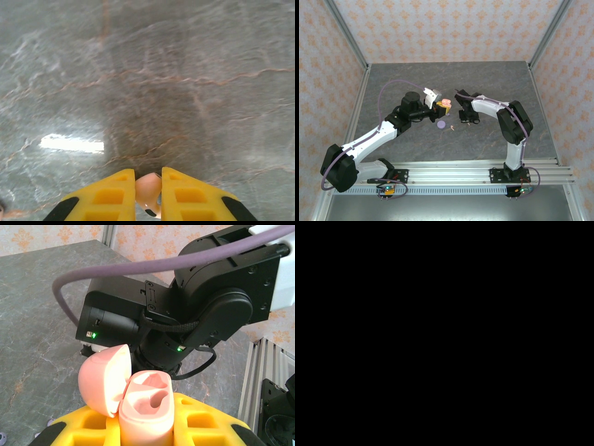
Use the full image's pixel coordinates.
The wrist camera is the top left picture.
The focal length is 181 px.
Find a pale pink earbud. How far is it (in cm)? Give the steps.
Pixel: (148, 189)
Endpoints: (148, 173), (148, 210)
Apparent span = 210 - 173 = 37 px
Real span ≈ 1.8 cm
Depth = focal length · real span / apparent span = 181 · 1.8 / 37 = 8.8 cm
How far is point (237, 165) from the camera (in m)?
0.092
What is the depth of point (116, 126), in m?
0.085
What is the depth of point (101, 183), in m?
0.073
